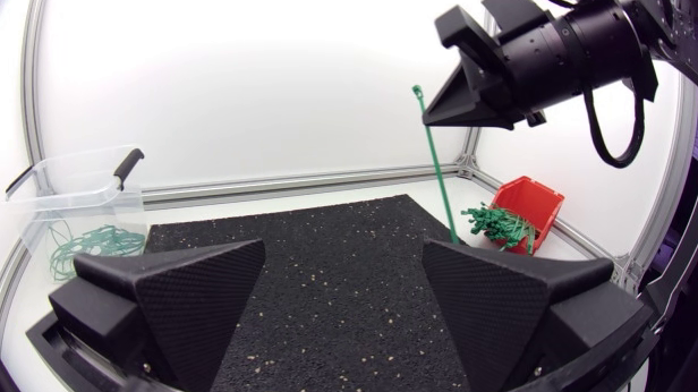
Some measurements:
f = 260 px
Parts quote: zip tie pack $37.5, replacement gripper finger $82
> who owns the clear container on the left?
Can't tell who owns it from a photo.
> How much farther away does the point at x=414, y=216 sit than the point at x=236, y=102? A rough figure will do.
Roughly 8 centimeters.
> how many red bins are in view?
Just one.
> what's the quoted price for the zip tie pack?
$37.5
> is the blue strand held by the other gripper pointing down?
It's green, not blue, and yes, it hangs down.
